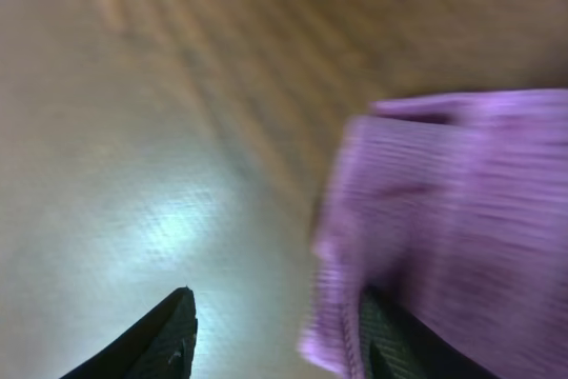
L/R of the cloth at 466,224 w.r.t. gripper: right
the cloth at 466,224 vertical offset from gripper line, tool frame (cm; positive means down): -1.0
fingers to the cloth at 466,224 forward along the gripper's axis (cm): 3.2
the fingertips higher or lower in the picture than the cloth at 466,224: lower
